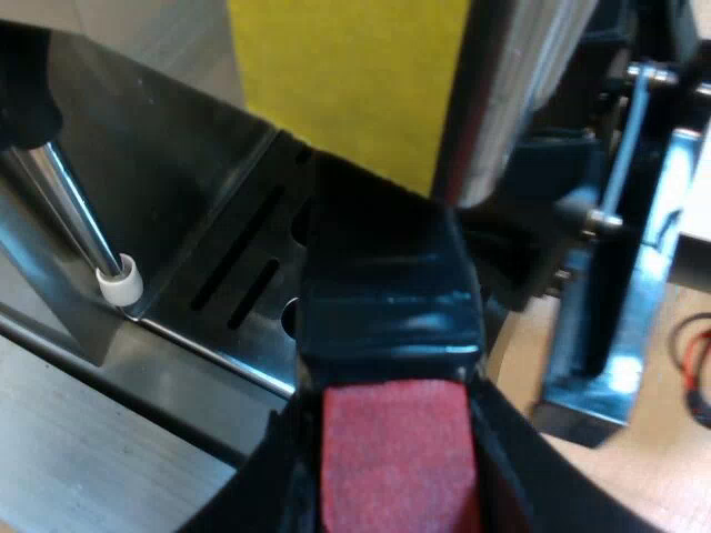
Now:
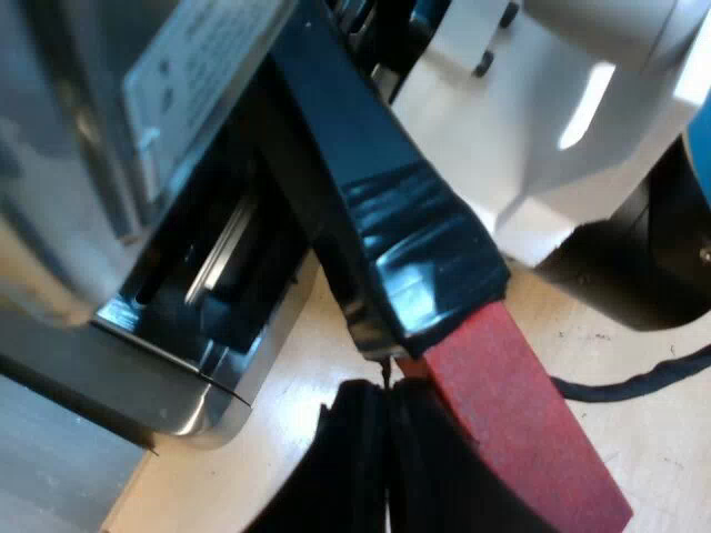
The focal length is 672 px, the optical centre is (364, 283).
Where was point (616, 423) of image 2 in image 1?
out of view
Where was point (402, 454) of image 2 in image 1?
on the gripper
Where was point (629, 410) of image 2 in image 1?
out of view
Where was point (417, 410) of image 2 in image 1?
on the gripper
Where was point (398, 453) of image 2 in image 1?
on the gripper
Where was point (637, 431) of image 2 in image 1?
out of view
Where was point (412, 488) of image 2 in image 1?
on the gripper
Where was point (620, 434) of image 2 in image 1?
out of view
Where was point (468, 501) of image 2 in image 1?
on the gripper
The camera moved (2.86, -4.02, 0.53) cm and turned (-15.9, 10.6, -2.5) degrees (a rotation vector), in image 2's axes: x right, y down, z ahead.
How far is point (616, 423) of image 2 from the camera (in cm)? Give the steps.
In image 1: out of view, so can't triangulate
Depth ~ 33.3 cm
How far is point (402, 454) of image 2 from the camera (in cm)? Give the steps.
In image 1: it moves with the camera, so can't triangulate
Depth ~ 9.2 cm
